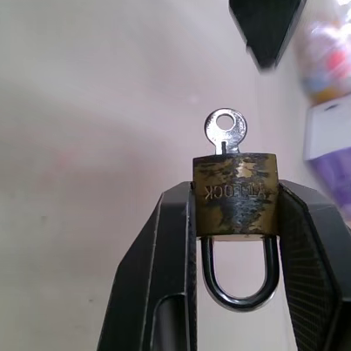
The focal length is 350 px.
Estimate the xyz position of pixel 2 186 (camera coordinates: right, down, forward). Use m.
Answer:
(-0.056, 0.004, 0.110)

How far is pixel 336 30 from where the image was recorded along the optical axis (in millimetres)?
392

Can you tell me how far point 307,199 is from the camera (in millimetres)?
79

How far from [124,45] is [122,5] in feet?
0.085

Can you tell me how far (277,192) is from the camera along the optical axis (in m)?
0.091

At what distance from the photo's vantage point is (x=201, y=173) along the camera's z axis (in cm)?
9.5

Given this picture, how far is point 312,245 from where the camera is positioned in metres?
0.067

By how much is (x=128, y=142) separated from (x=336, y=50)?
12.79 inches

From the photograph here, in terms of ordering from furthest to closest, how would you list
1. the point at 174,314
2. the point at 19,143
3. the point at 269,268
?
1. the point at 19,143
2. the point at 269,268
3. the point at 174,314

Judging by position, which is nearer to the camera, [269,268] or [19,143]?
[269,268]

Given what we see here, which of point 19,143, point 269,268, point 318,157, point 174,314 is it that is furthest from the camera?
point 318,157

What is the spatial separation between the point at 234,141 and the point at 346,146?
26.0cm

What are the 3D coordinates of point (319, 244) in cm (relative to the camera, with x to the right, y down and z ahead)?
(2.8, 1.3, 6.6)

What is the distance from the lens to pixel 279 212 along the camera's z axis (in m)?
0.089

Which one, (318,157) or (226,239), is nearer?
(226,239)

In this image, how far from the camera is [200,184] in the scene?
94 millimetres

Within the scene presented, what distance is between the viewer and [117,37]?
0.171 meters

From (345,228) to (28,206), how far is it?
9.5 cm

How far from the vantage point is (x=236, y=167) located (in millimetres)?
92

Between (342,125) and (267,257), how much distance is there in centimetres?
29.9

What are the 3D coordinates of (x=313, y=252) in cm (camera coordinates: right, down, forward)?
(2.6, 1.5, 6.5)

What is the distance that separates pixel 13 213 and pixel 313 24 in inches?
16.17
